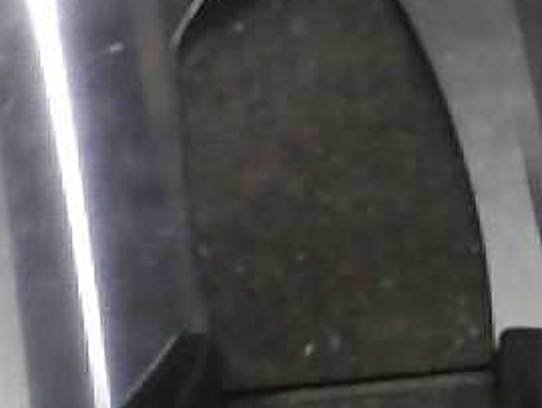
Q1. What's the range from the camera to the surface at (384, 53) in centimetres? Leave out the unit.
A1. 11.4

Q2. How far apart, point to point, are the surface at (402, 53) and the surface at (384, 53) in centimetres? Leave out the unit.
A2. 0.2

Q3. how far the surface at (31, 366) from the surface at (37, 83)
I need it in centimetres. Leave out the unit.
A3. 6.5

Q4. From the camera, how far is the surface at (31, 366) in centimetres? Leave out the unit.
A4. 22.9

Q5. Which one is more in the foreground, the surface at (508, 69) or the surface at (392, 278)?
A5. surface at (392, 278)

